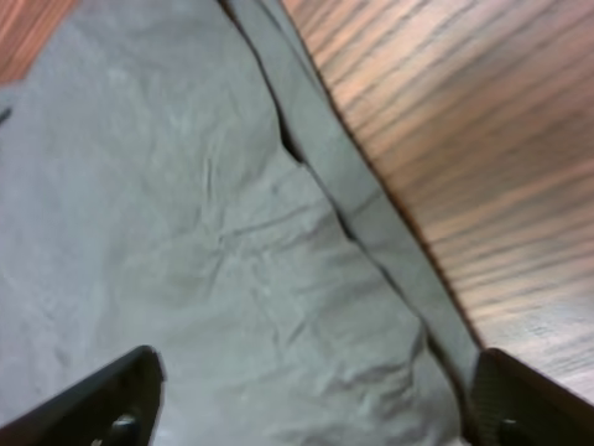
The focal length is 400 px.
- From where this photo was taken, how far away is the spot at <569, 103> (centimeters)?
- Roughly 14.2 cm
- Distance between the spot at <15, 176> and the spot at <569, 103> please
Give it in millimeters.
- Roughly 335 mm
